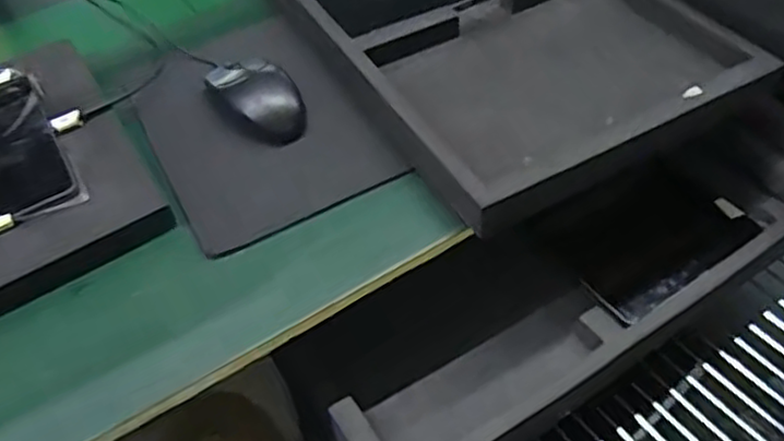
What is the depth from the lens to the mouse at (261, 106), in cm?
62.9
